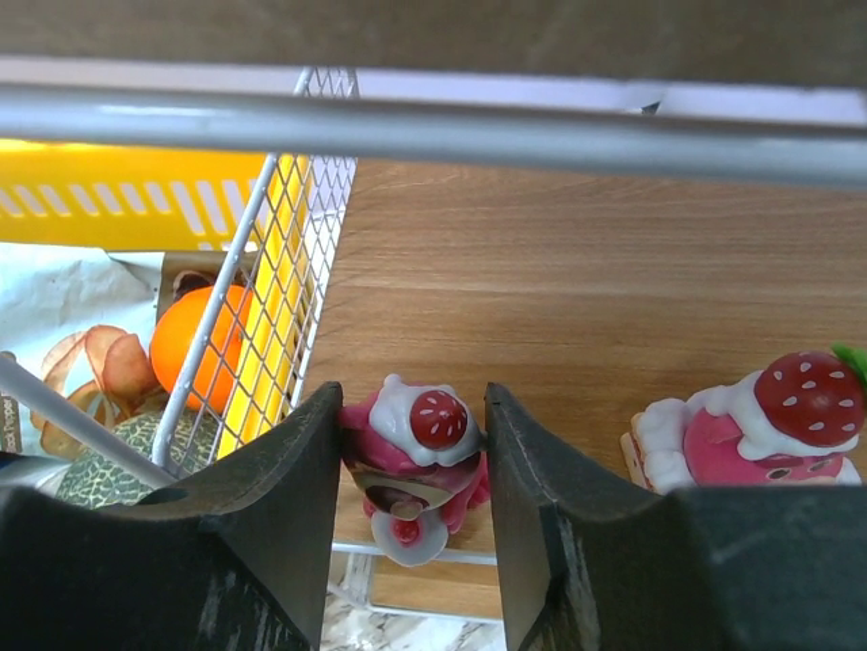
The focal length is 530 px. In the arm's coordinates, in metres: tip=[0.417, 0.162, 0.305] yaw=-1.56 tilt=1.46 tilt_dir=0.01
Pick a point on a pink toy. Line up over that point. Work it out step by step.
Pink toy: pixel (413, 441)
Where the gripper would land: (457, 569)
Error right in the image ≈ 0.002 m
Error up in the image ≈ -0.020 m (measured in the arm's xy plane; from this camera angle, the point appears above the landing spot)
Image right, in the arm's axes = (cos(yaw), sin(yaw)) = (cos(-1.56), sin(-1.56)) = (0.011, -1.000)
Image up, in the arm's axes = (-sin(yaw), cos(yaw)) = (1.000, 0.011)
Move = error right · image right + error up · image up = 0.002 · (0.011, -1.000) + (-0.020) · (1.000, 0.011) = (-0.020, -0.002) m
New position = tip + move = (0.417, 0.162) + (-0.020, -0.002) = (0.397, 0.160) m
Length of the move = √((-0.020)² + (-0.002)²) = 0.02010 m
Lined up before moving (within 0.02 m)? 0.02010 ≥ 0.02, so no
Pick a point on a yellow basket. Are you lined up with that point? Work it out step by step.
Yellow basket: pixel (71, 195)
Where the gripper would land: (457, 569)
Error right in the image ≈ -0.219 m
Error up in the image ≈ 0.179 m
Image right, in the arm's axes = (cos(yaw), sin(yaw)) = (cos(-1.56), sin(-1.56)) = (0.011, -1.000)
Image up, in the arm's axes = (-sin(yaw), cos(yaw)) = (1.000, 0.011)
Move = error right · image right + error up · image up = -0.219 · (0.011, -1.000) + 0.179 · (1.000, 0.011) = (0.177, 0.221) m
New position = tip + move = (0.417, 0.162) + (0.177, 0.221) = (0.594, 0.383) m
Length of the move = √(0.177² + 0.221²) = 0.283 m
Lined up (within 0.02 m)? 0.283 ≥ 0.02, so no
